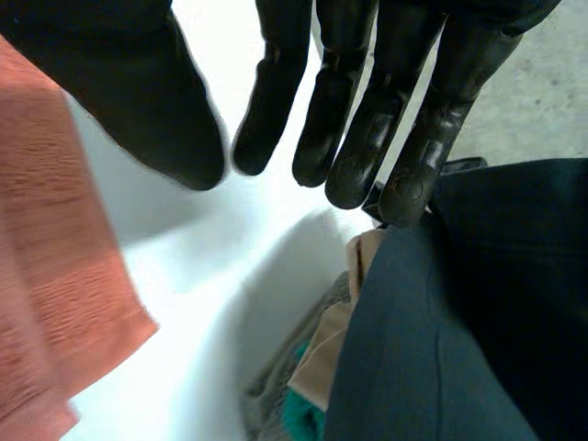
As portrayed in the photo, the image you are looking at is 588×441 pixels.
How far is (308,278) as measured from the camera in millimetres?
332

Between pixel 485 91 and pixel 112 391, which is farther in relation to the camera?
pixel 485 91

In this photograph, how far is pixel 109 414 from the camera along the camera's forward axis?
0.483 feet

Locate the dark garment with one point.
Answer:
(478, 321)

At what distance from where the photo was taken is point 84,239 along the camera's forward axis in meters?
0.155

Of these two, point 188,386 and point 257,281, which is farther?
point 257,281

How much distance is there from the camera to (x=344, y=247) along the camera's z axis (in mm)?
442

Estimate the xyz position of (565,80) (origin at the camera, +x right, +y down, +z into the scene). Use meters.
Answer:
(0.352, -0.176, 0.459)

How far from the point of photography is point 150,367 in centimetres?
16.9

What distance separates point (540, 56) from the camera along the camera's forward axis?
0.464 meters

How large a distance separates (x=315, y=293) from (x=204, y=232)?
150 millimetres

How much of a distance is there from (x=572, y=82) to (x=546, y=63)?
40 mm

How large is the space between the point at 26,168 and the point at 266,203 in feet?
0.592

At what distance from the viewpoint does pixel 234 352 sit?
0.726 ft

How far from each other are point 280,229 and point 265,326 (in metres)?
0.087

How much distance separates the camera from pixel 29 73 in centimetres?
14.9

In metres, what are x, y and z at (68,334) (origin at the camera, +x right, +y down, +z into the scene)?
(-0.087, 0.046, 0.141)

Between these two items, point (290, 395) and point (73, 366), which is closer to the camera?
point (73, 366)
